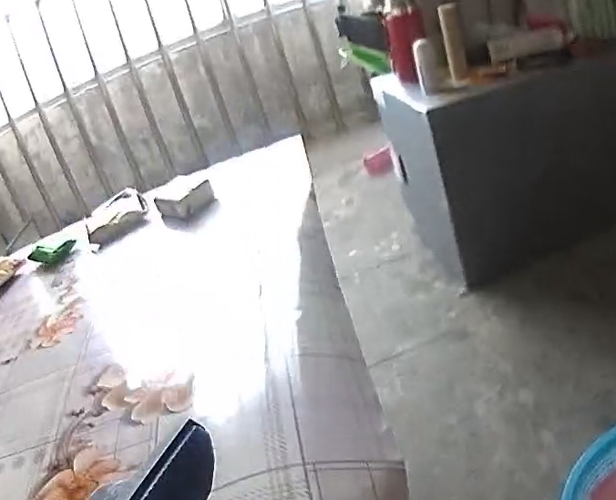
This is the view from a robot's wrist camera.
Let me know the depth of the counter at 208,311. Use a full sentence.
From the lens, the counter at 208,311 is about 46.6 cm away.
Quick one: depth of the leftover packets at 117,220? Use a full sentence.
The camera sees the leftover packets at 117,220 at a depth of 71.0 cm.
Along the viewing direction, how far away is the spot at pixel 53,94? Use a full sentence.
The spot at pixel 53,94 lies at roughly 212.9 cm from the camera.
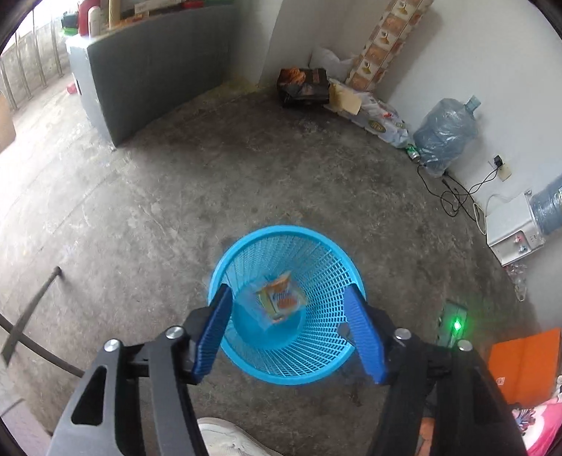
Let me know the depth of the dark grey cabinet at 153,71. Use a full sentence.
From the lens, the dark grey cabinet at 153,71 is about 50.6 cm away.
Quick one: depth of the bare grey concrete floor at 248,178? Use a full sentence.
The camera sees the bare grey concrete floor at 248,178 at a depth of 65.8 cm.
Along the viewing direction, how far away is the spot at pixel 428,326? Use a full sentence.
The spot at pixel 428,326 lies at roughly 59.9 cm from the camera.
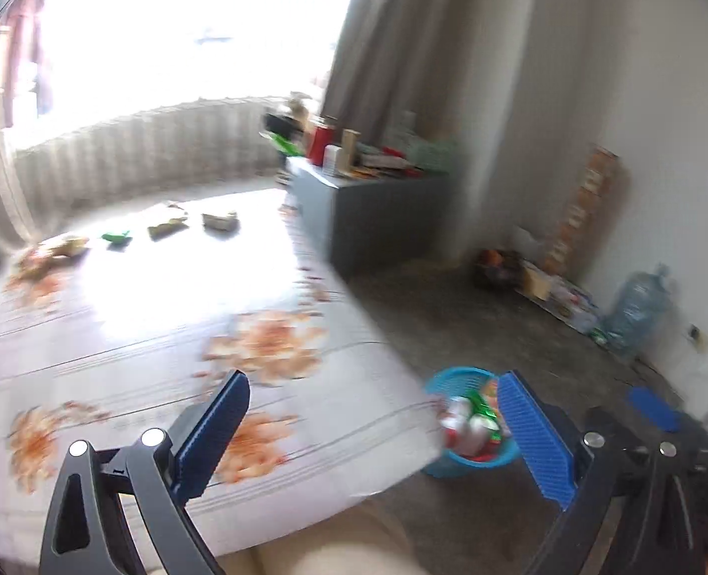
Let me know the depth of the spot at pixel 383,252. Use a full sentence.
From the lens, the spot at pixel 383,252 is about 124.6 cm away.
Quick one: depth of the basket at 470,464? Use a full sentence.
The camera sees the basket at 470,464 at a depth of 48.4 cm.
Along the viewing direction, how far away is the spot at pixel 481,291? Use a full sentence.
The spot at pixel 481,291 lies at roughly 127.3 cm from the camera.
